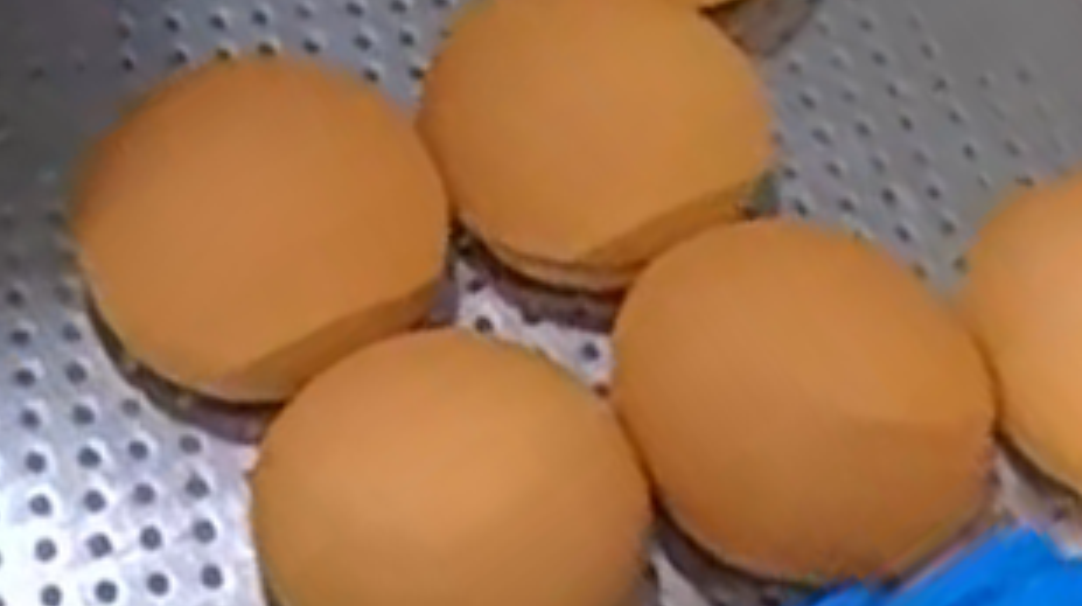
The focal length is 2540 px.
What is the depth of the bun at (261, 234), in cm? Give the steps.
Endpoints: (72, 232), (451, 232)
Physical size ≈ 10.6 cm
Size in pixels = 451 - 72 = 379 px
Distance from the camera = focal length × physical size / size in pixels = 2540 × 10.6 / 379 = 71.0 cm
